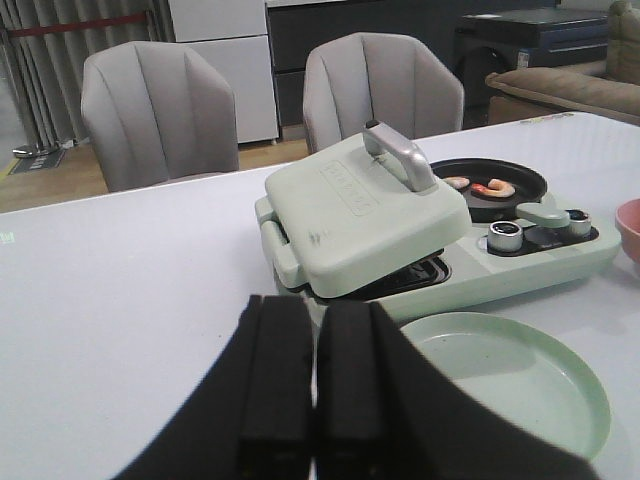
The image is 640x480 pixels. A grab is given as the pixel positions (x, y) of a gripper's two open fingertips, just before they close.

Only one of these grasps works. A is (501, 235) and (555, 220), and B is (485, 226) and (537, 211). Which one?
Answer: A

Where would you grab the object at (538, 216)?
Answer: [[514, 217], [568, 250]]

